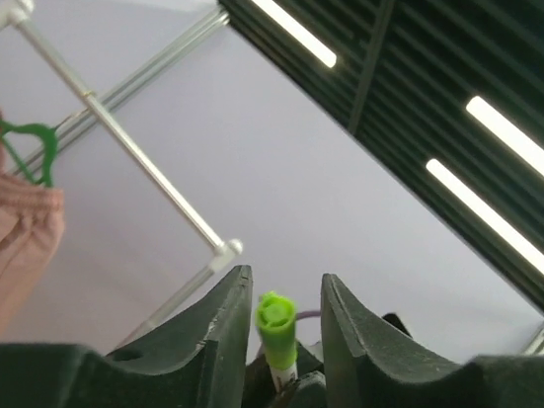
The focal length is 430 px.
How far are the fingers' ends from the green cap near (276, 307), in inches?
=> Approximately 1.1 in.
